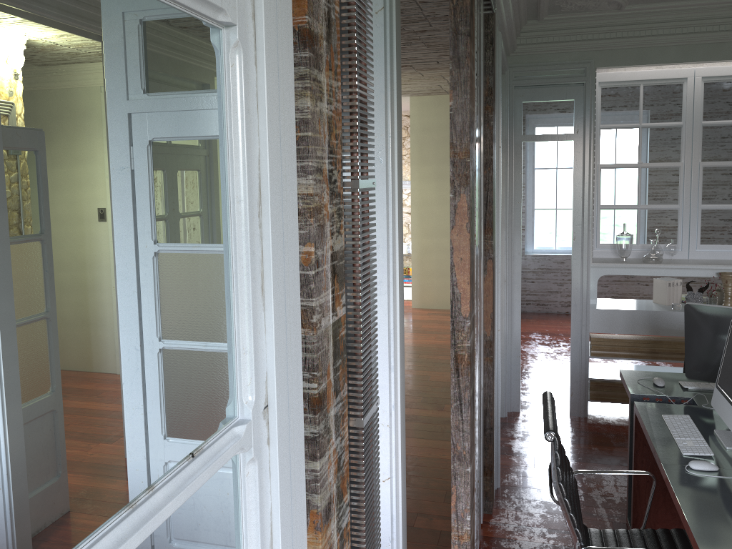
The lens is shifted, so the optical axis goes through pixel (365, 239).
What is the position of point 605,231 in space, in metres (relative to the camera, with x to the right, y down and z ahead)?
(1.93, -0.06, 5.09)

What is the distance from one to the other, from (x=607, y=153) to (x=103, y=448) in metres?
5.07

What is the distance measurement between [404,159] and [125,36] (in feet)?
34.5

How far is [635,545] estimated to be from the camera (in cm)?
246

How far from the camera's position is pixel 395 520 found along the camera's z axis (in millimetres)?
2605

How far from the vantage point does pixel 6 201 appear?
0.41 m

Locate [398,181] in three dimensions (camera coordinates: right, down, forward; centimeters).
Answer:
(13, -23, 250)

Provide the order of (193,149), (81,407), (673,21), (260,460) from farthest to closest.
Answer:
(673,21) → (260,460) → (193,149) → (81,407)

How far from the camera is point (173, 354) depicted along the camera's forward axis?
0.61 metres

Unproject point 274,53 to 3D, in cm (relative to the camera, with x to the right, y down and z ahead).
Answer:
(-11, -22, 77)

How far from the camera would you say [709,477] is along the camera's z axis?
240 cm

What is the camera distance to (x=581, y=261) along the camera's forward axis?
4808mm

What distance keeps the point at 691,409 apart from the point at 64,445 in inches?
128

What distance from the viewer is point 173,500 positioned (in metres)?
0.58

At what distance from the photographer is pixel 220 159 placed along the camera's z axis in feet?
2.28

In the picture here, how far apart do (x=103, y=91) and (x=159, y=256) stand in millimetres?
156

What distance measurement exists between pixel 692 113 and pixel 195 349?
199 inches

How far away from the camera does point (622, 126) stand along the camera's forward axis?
4972mm

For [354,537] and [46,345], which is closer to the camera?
[46,345]

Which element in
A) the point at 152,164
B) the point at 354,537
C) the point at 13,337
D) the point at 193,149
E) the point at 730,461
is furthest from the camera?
the point at 730,461

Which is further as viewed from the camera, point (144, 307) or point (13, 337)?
point (144, 307)

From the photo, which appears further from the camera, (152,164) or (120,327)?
(152,164)

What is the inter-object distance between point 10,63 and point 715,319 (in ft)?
11.2
